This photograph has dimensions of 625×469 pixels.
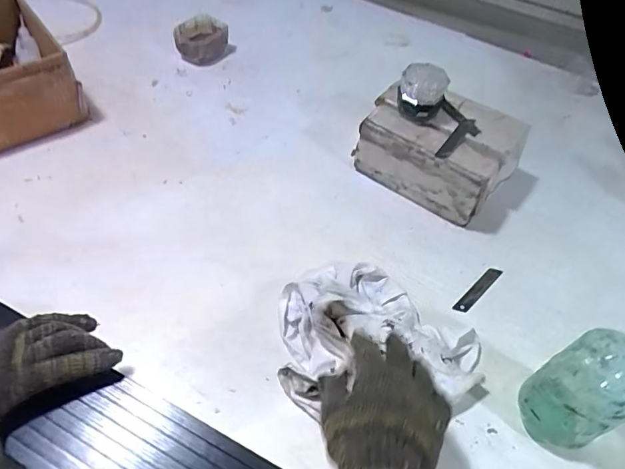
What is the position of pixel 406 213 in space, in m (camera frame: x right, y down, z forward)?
(0.143, -0.032, 0.687)

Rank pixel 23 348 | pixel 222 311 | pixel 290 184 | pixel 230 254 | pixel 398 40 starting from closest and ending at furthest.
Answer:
1. pixel 23 348
2. pixel 222 311
3. pixel 230 254
4. pixel 290 184
5. pixel 398 40

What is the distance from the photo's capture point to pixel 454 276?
0.631 metres

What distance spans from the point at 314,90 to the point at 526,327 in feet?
2.199

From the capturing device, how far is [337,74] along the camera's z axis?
3.312ft

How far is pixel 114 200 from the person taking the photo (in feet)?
2.315

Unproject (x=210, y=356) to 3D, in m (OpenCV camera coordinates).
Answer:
(-0.124, 0.147, 0.550)

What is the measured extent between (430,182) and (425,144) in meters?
0.056

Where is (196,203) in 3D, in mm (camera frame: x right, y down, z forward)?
(-181, -48, 707)

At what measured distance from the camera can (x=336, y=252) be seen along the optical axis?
0.638 meters

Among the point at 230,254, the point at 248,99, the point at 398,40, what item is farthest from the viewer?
the point at 398,40

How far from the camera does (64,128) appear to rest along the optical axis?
2.604ft

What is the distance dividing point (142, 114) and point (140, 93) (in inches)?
3.64

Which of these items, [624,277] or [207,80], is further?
[207,80]

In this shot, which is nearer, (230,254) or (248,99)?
(230,254)

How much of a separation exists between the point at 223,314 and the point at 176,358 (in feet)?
0.254

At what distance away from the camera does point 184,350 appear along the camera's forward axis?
1.815ft

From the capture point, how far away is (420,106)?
64.5cm

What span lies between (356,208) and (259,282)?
194mm

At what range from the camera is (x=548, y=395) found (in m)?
0.462

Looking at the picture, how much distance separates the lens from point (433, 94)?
63.1cm

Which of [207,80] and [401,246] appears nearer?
[401,246]

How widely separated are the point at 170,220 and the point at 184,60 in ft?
1.316
